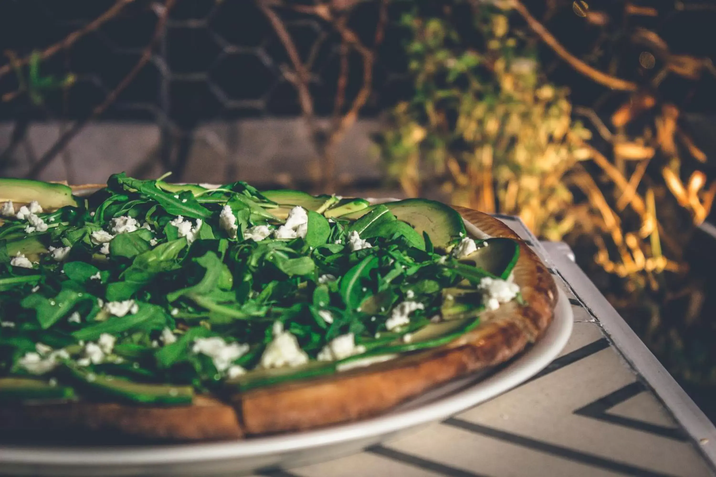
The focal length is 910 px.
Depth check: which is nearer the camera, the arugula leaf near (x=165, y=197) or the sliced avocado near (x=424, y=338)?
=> the sliced avocado
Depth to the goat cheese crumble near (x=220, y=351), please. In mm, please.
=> ~318 mm
